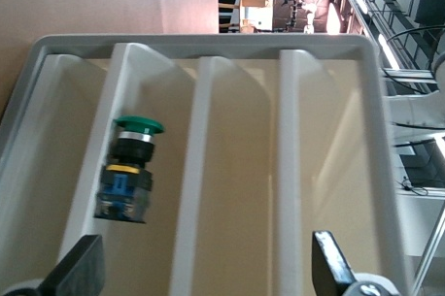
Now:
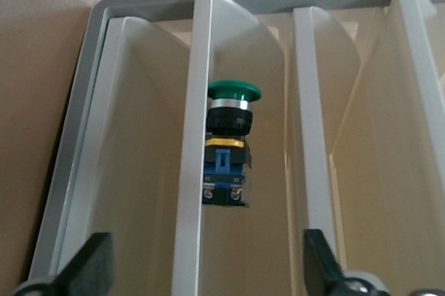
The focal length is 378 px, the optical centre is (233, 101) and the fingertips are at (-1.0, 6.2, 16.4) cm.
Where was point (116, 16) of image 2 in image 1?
[52, 53]
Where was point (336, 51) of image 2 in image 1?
[242, 92]
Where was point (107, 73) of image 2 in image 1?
[37, 101]
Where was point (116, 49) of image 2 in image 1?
[48, 80]
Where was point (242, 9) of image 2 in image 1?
[158, 54]
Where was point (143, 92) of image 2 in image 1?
[76, 116]
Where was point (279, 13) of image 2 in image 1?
[192, 58]
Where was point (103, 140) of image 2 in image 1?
[25, 158]
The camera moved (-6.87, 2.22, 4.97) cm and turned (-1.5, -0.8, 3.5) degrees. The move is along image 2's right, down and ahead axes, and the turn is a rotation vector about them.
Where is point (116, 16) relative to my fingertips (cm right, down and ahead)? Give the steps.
Same point in image 1: (52, 53)
Lens distortion: small
Without the rotation = (52, 53) rotated by (1.5, 0.8, -3.5) degrees = (55, 54)
Parallax in x = 55 - 116 = -61 px
Pixels from centre = 55 - 233 = -178 px
Depth = (focal length * move right - pixels from centre * move ahead) / parallax = (378 * (-6.87) - (-178) * 4.97) / (-61) = (-2596.86 - (-884.66)) / (-61) = -1712.2 / (-61) = 28.1 cm
Right of the camera = (x - centre x) * depth / focal length = (116 - 233) * 28.1 / 378 = -8.7 cm
Down from the camera = (y - centre y) * depth / focal length = (16 - 101) * 28.1 / 378 = -6.3 cm
From the fingertips = (right, down, depth) - fingertips = (-8.7, -6.3, 28.1) - (-1.0, 6.2, 16.4) = (-7.7, -12.5, 11.7) cm
Between the fingers? no
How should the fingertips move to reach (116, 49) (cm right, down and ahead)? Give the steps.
Same point in image 1: (48, 80)
Lens distortion: small
Without the rotation = (48, 80) rotated by (1.5, 0.8, -3.5) degrees = (53, 81)
Parallax in x = 53 - 116 = -63 px
Pixels from centre = 53 - 233 = -180 px
Depth = (focal length * move right - pixels from centre * move ahead) / parallax = (378 * (-6.87) - (-180) * 4.97) / (-63) = (-2596.86 - (-894.6)) / (-63) = -1702.26 / (-63) = 27.0 cm
Right of the camera = (x - centre x) * depth / focal length = (116 - 233) * 27.0 / 378 = -8.4 cm
Down from the camera = (y - centre y) * depth / focal length = (49 - 101) * 27.0 / 378 = -3.7 cm
From the fingertips = (right, down, depth) - fingertips = (-8.4, -3.7, 27.0) - (-1.0, 6.2, 16.4) = (-7.4, -9.9, 10.6) cm
Between the fingers? no
